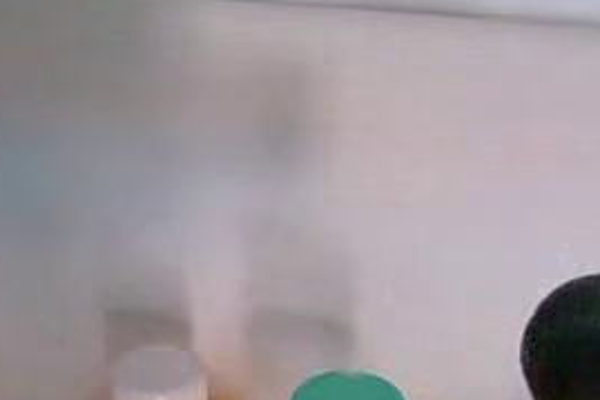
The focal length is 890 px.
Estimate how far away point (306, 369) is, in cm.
25.1
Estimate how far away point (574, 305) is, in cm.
9.2
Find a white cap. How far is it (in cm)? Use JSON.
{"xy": [159, 381], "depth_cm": 23.6}
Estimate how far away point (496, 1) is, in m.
0.129
